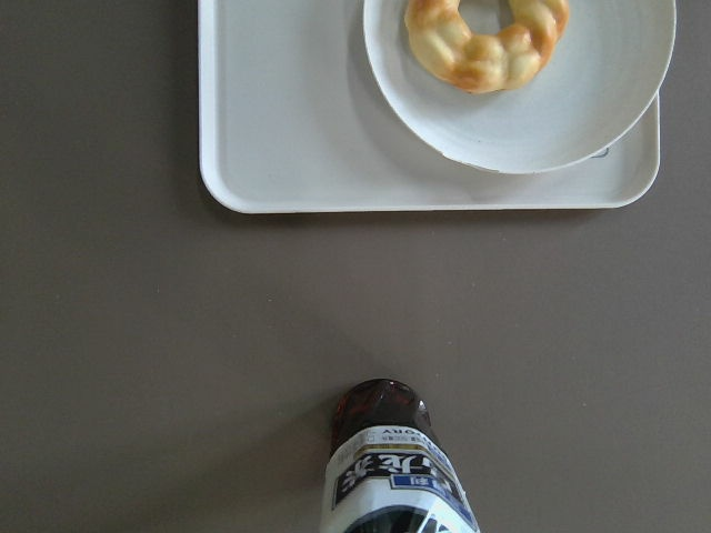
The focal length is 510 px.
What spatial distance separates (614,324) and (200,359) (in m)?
0.29

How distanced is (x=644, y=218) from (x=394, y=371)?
8.00 inches

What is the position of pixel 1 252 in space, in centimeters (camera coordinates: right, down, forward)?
(-24.7, -0.9, 35.7)

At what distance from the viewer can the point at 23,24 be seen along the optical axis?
356 millimetres

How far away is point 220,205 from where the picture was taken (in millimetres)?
356

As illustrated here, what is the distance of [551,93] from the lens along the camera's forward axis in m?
0.35

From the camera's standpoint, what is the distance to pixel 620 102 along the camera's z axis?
0.34 meters

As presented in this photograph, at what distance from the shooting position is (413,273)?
356mm

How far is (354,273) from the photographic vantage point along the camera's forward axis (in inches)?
14.02

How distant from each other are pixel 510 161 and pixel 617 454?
0.22 meters

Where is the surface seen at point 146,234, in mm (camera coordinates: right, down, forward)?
(-146, -21, 356)

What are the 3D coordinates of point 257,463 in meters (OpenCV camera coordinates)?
(-0.069, 0.138, 0.357)

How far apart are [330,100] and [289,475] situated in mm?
262

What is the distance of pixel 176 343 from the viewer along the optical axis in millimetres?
357

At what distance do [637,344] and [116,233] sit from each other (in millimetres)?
370

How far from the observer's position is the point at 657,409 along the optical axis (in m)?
0.36

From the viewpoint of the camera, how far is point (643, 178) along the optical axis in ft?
1.15

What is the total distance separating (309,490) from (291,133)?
0.813 feet
